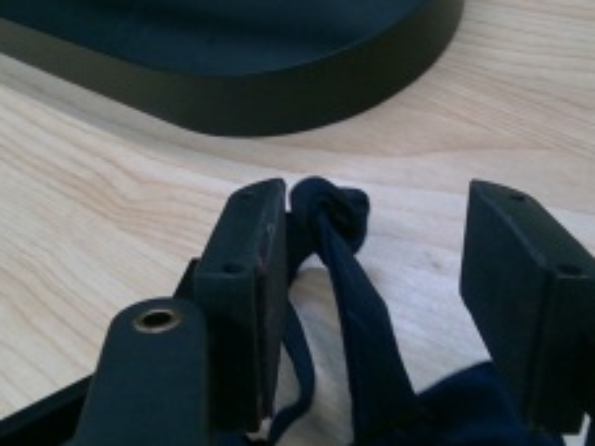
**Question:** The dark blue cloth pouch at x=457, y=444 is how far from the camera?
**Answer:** 11.4 cm

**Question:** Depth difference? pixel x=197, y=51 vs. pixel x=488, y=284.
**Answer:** 14.8 cm

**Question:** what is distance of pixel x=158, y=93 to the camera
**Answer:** 20.5 cm

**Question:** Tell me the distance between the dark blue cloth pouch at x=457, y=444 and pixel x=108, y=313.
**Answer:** 11.1 cm

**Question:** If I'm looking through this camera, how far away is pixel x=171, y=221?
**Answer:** 19.3 cm

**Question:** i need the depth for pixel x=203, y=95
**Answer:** 19.3 cm

